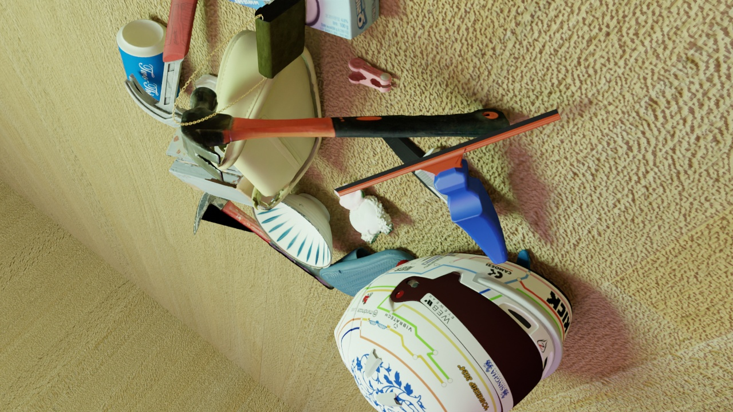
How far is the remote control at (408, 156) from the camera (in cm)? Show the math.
Opposite edges: (385, 138), (443, 199)
True span parallel to the image plane ~ 11.1 cm
Span in the image = sqrt((443 - 385)**2 + (199 - 138)**2) = 84 px
Focal length ~ 530 px
Depth = focal length * true span / span in the image = 530 * 11.1 / 84 = 70.0 cm
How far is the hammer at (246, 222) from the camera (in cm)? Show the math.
Opposite edges: (193, 228), (333, 288)
True span parallel to the image plane ~ 30.8 cm
Span in the image = sqrt((333 - 193)**2 + (288 - 228)**2) = 152 px
Depth = focal length * true span / span in the image = 530 * 30.8 / 152 = 107.4 cm
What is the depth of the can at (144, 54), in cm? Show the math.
Opposite edges: (155, 21), (151, 96)
True span parallel to the image plane ~ 12.3 cm
Span in the image = sqrt((155 - 151)**2 + (96 - 21)**2) = 75 px
Depth = focal length * true span / span in the image = 530 * 12.3 / 75 = 86.9 cm
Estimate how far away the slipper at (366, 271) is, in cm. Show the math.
Opposite edges: (319, 274), (414, 258)
True span parallel to the image plane ~ 17.3 cm
Span in the image = sqrt((414 - 319)**2 + (274 - 258)**2) = 96 px
Depth = focal length * true span / span in the image = 530 * 17.3 / 96 = 95.5 cm
